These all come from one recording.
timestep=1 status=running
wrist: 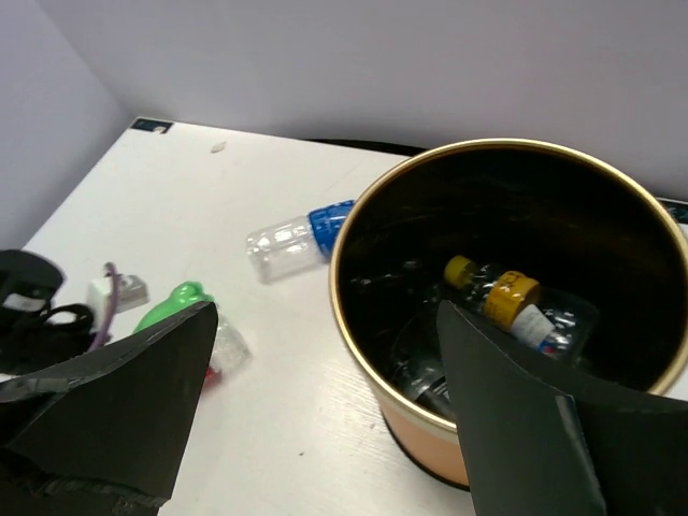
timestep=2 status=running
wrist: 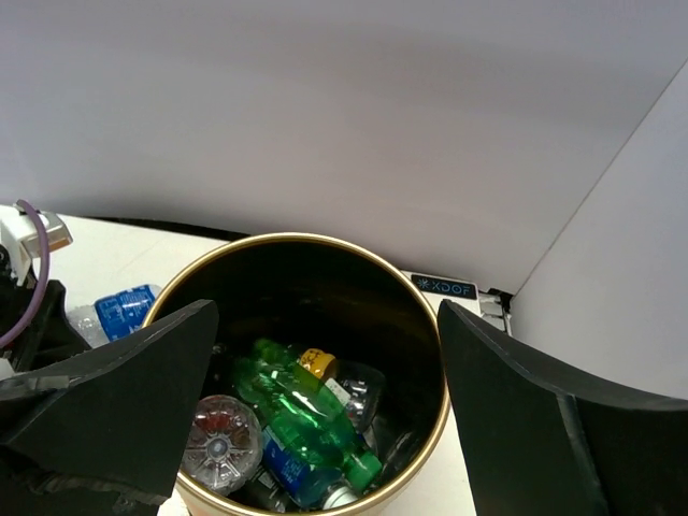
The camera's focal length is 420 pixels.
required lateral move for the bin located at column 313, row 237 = left
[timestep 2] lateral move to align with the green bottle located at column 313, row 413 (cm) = left 2.4
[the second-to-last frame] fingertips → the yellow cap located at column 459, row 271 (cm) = 30.9
